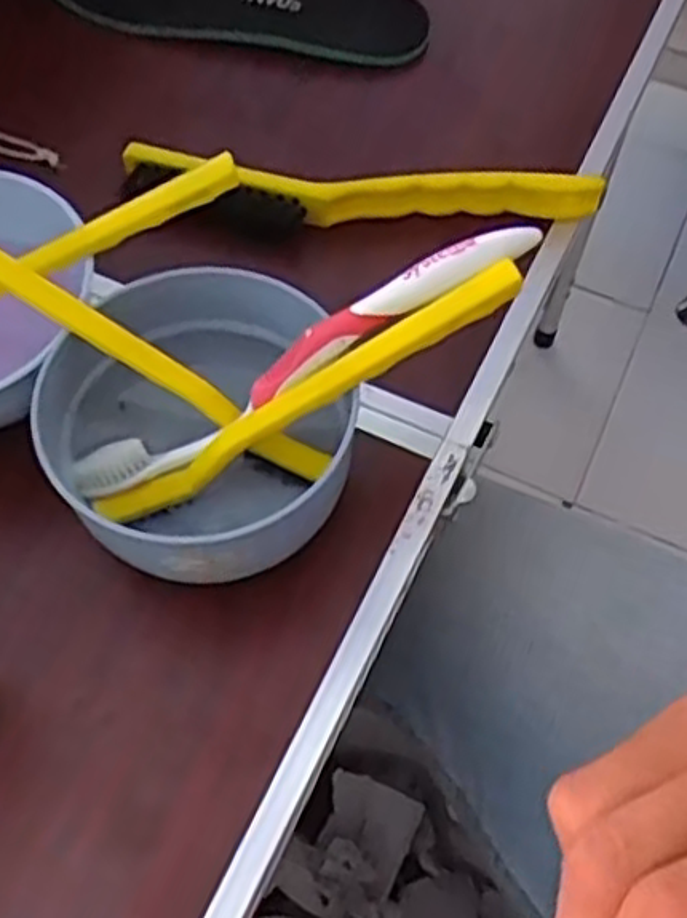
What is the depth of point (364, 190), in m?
0.424
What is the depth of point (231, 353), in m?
0.321
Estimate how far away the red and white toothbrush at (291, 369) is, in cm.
33.5
